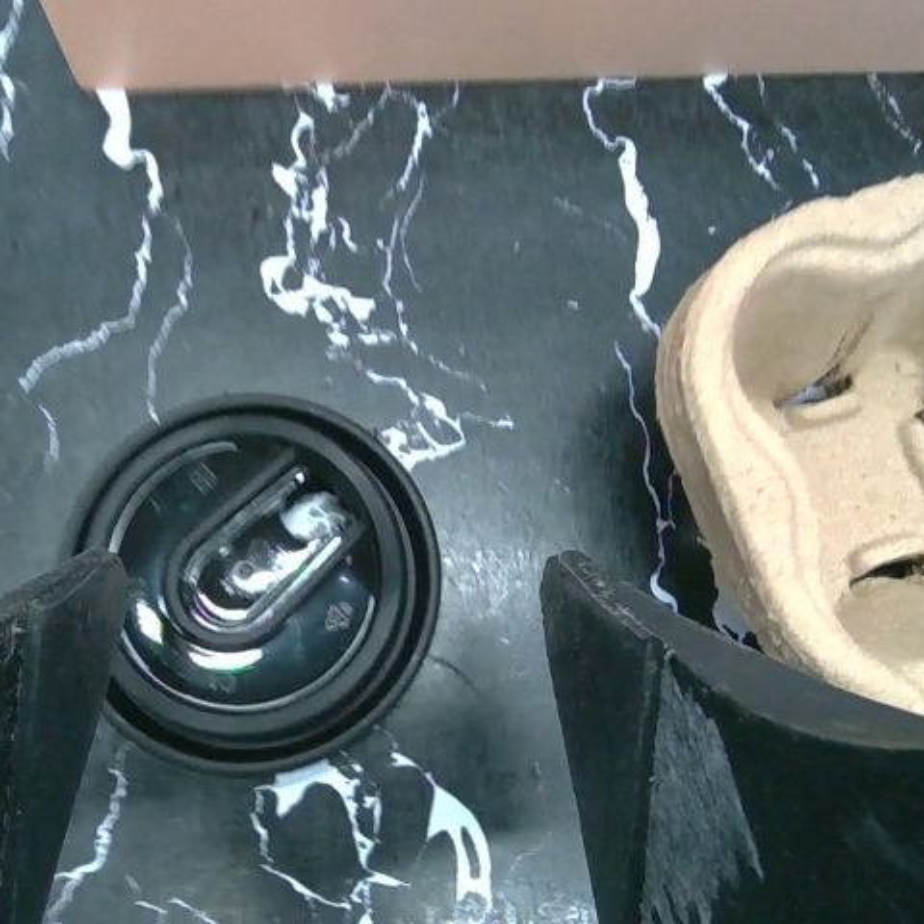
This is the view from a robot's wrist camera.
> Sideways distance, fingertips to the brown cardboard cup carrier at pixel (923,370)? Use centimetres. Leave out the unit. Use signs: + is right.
14.3
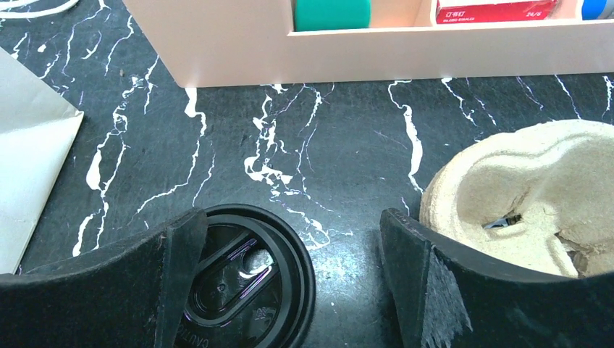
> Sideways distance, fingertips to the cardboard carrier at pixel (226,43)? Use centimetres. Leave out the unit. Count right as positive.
-3.7
